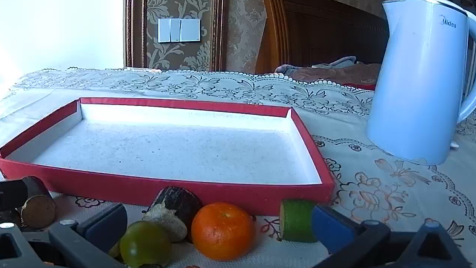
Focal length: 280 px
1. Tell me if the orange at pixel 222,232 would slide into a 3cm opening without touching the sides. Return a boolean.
false
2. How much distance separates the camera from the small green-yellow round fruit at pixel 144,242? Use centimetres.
It's about 16.2cm away.
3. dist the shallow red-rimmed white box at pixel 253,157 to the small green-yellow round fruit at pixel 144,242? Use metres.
My estimate is 0.180m.
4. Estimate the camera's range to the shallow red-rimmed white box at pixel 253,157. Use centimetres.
It's 31.5cm away.
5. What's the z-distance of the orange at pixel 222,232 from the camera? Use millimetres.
The camera is 173mm from the orange at pixel 222,232.
